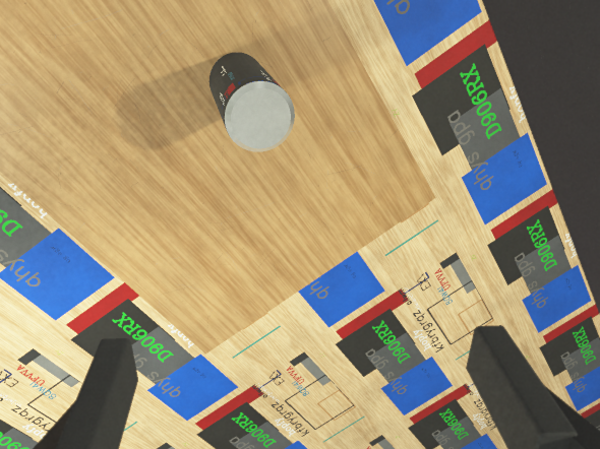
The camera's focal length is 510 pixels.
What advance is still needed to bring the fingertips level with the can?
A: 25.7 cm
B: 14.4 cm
A
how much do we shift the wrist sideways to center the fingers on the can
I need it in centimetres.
1.8 cm left.
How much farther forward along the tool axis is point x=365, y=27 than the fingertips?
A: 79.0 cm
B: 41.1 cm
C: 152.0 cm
B
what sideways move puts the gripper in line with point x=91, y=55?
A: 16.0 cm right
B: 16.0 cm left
B
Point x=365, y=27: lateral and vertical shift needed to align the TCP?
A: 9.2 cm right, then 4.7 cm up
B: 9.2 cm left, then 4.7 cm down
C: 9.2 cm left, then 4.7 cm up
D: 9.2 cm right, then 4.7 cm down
A
